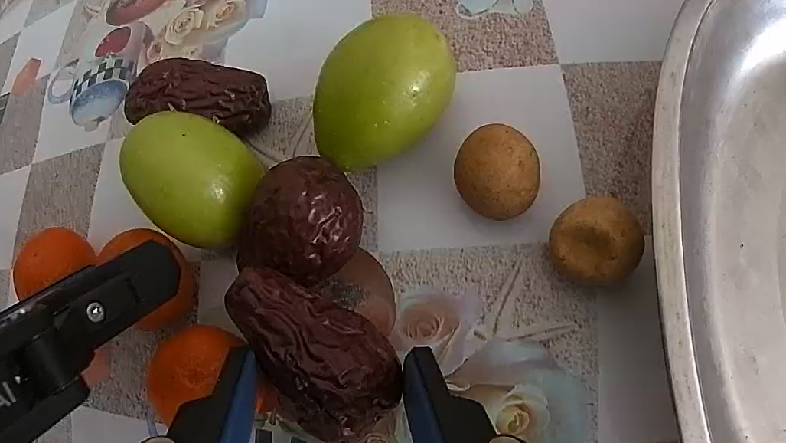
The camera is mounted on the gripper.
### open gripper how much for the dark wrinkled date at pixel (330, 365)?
roughly 2.9 cm

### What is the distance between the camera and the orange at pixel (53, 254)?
roughly 16.0 cm

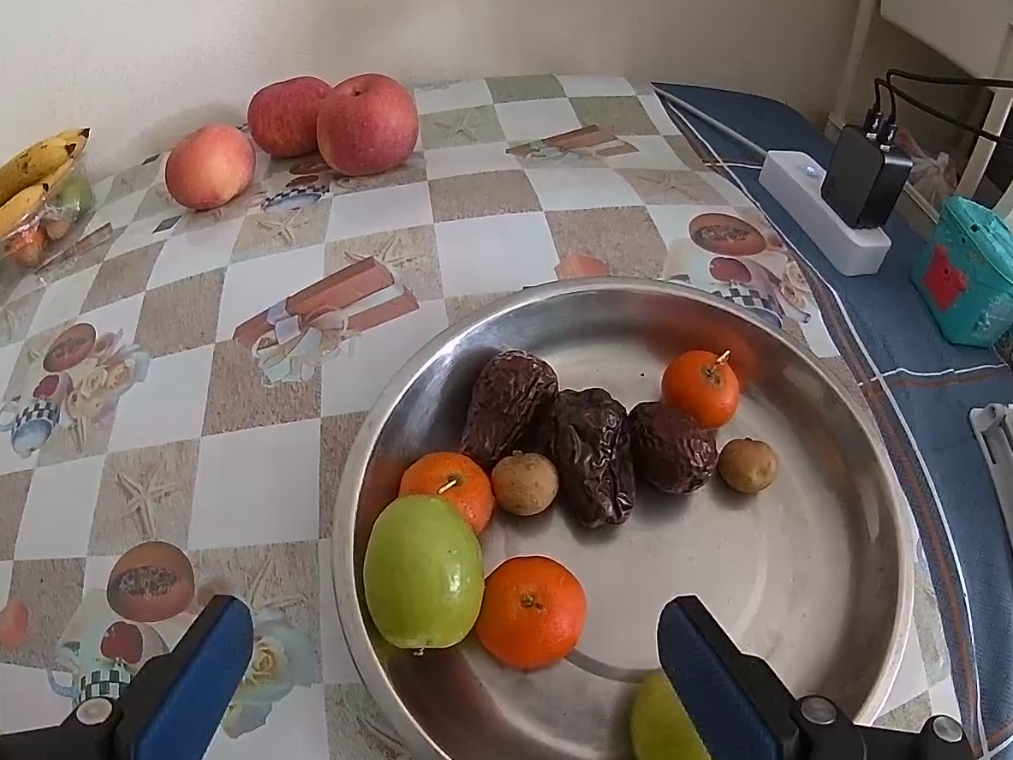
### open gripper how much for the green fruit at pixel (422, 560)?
roughly 3.7 cm

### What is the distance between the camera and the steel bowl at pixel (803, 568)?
roughly 18.2 cm

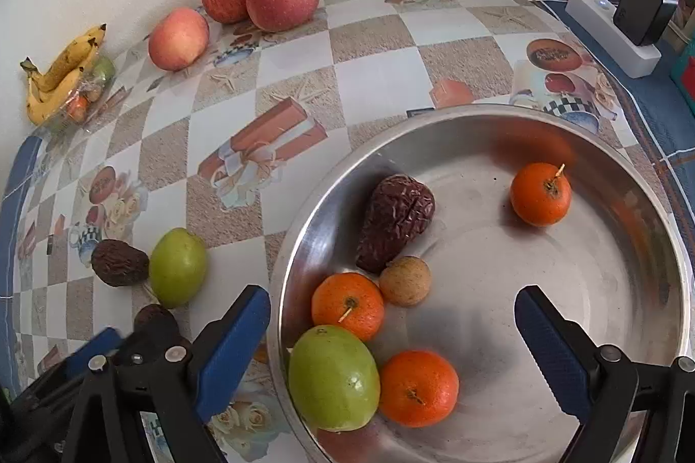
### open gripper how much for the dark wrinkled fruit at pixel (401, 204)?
roughly 2.9 cm

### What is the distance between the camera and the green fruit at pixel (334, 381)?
roughly 10.2 cm

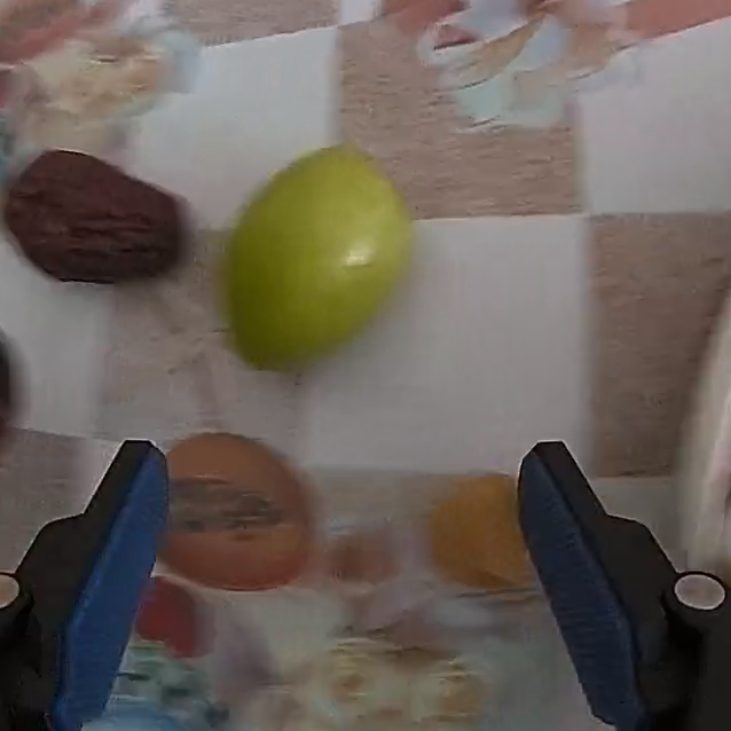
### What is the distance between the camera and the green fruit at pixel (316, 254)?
roughly 14.2 cm

